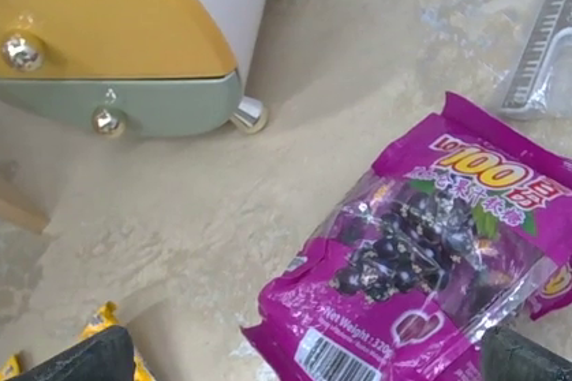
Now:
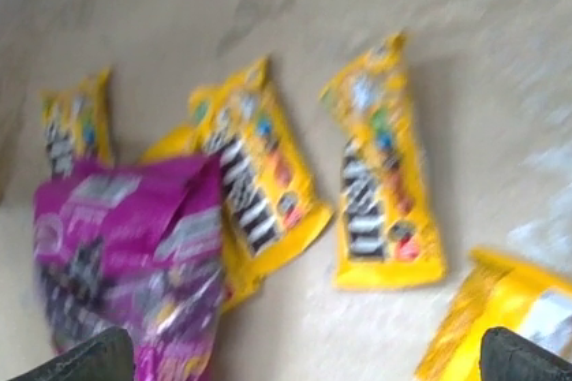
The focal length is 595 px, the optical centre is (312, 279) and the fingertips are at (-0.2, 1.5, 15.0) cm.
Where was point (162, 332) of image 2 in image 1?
out of view
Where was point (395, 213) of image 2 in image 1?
out of view
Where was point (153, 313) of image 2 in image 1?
out of view
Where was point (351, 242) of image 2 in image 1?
out of view
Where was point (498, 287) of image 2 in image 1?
out of view
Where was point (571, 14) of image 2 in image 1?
[221, 253]
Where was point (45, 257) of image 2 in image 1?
out of view
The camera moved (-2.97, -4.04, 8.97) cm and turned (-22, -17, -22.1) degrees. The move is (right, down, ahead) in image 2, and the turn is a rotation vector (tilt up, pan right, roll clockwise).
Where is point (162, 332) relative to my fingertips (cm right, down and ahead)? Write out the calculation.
In image 1: out of view, so can't triangulate
Depth ~ 31.7 cm
Right of the camera = (x - centre x) * depth / focal length = (162 - 312) * 31.7 / 595 = -8.0 cm
Down from the camera = (y - centre y) * depth / focal length = (332 - 279) * 31.7 / 595 = 2.8 cm
From the fingertips = (right, down, depth) - fingertips = (-8.0, 2.8, 31.7) - (-0.2, 1.5, 15.0) = (-7.8, 1.3, 16.7) cm
Would closing now pinch that exact spot? no
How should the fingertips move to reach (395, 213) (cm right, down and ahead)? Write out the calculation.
In image 1: out of view, so can't triangulate
Depth ~ 29.4 cm
Right of the camera = (x - centre x) * depth / focal length = (395 - 312) * 29.4 / 595 = 4.1 cm
Down from the camera = (y - centre y) * depth / focal length = (213 - 279) * 29.4 / 595 = -3.3 cm
From the fingertips = (right, down, depth) - fingertips = (4.1, -3.3, 29.4) - (-0.2, 1.5, 15.0) = (4.3, -4.8, 14.4) cm
Would closing now pinch that exact spot? no
